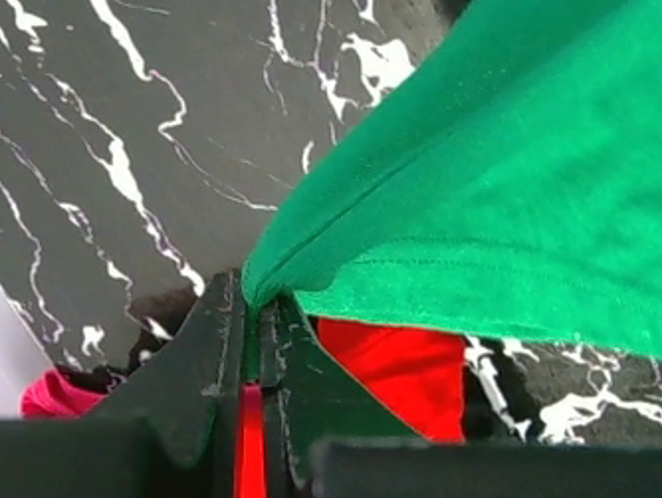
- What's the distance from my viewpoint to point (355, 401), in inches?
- around 3.5 inches
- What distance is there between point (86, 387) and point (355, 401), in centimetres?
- around 33.8 centimetres
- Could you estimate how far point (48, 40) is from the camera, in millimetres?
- around 287 millimetres
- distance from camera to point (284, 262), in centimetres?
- around 15.7 centimetres
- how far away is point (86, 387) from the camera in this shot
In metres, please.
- around 0.396 metres
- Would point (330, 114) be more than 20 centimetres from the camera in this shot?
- yes
